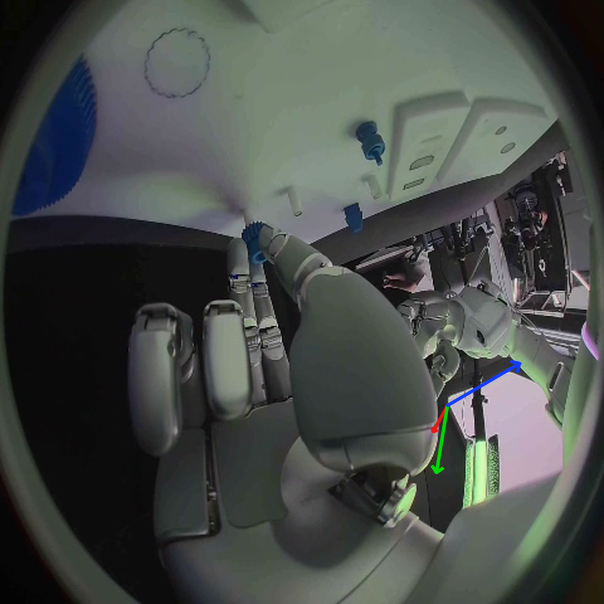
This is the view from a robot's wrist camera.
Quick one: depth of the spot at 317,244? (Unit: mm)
approx. 291 millimeters

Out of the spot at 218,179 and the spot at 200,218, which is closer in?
the spot at 218,179

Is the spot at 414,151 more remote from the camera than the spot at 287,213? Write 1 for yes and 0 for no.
0

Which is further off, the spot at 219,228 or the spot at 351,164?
the spot at 219,228

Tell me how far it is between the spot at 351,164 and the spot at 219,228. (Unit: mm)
approx. 119 millimeters

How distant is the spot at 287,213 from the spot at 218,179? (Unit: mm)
approx. 82 millimeters

